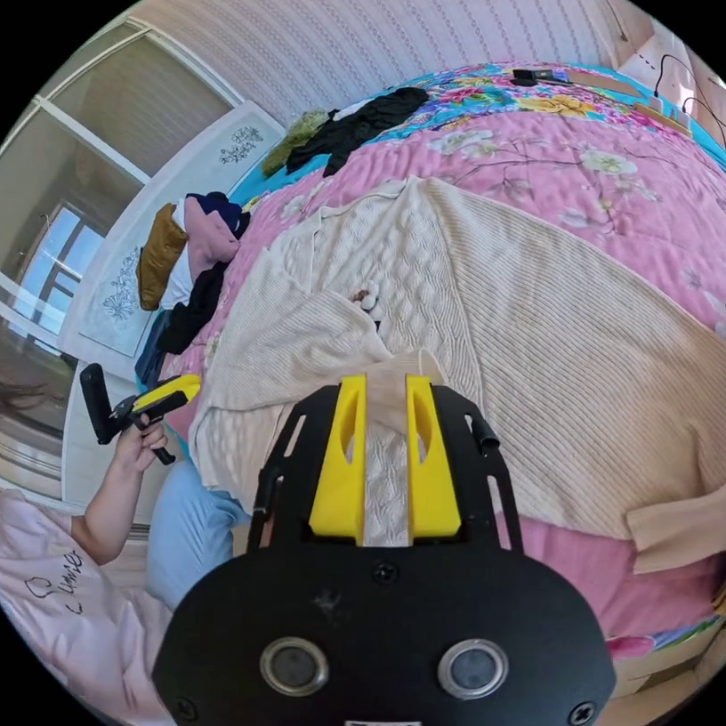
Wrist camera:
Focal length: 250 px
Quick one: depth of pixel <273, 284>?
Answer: about 44.0 centimetres
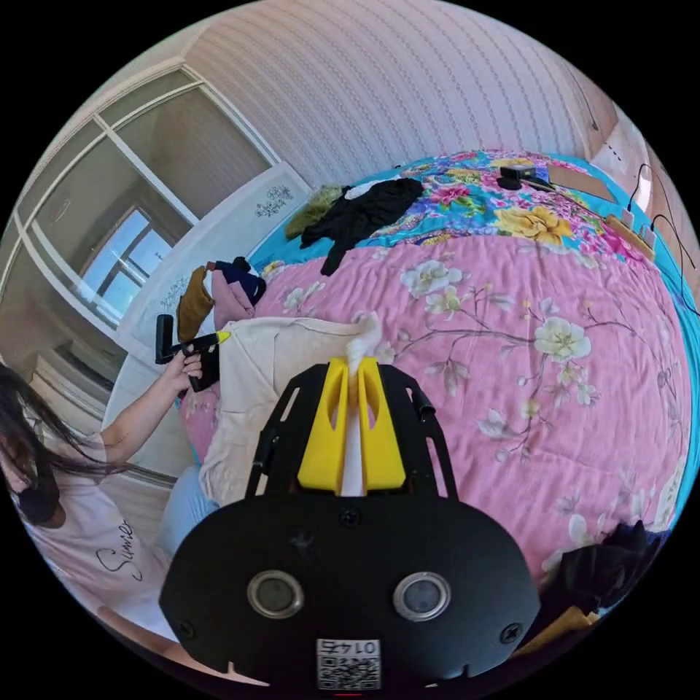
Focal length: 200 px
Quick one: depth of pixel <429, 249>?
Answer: about 42.7 centimetres
